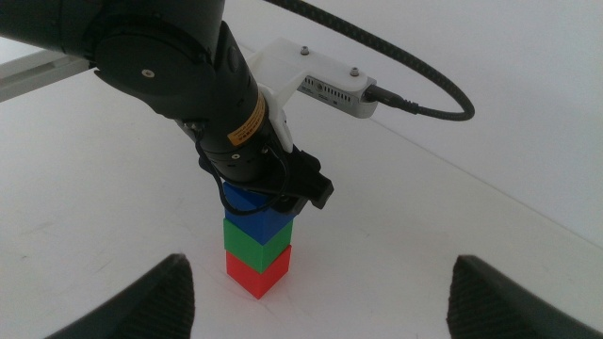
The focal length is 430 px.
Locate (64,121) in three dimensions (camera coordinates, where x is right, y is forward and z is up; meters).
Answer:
(-0.358, 0.646, 0.070)

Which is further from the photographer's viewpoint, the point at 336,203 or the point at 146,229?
the point at 336,203

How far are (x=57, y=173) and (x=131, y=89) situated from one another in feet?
1.454

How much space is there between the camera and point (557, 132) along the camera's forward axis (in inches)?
21.72

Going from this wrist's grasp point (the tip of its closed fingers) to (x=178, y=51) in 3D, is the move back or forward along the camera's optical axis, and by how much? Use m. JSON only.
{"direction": "forward", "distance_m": 0.068}

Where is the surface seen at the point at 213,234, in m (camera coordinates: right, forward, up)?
(-0.110, 0.530, -0.083)

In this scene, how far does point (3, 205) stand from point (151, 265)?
20.9 cm

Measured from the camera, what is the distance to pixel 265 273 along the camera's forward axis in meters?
0.447

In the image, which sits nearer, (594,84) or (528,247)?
(594,84)

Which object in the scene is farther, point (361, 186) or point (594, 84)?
point (361, 186)

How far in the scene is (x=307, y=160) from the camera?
1.047 feet

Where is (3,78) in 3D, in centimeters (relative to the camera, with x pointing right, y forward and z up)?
(-51.6, 73.8, 15.5)

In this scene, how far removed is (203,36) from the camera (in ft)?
0.630

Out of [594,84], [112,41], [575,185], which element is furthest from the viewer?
[575,185]

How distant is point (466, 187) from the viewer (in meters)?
0.635

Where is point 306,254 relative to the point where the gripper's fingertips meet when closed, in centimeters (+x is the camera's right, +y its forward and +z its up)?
(-0.1, 40.6, -7.5)

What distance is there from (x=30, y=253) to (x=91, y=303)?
10.3 cm

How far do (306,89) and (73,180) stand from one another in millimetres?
402

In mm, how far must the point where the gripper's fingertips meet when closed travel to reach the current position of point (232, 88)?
141

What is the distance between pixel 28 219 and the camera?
1.699ft

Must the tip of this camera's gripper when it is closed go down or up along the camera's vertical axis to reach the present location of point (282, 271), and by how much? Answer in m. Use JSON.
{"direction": "down", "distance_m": 0.087}

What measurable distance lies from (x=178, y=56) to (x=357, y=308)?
378 millimetres

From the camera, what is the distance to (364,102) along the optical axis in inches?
11.76

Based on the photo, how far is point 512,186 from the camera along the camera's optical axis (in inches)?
24.90

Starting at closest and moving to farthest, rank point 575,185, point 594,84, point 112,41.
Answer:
point 112,41
point 594,84
point 575,185

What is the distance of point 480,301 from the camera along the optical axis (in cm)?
10.1

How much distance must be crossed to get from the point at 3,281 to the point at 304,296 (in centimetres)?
32.7
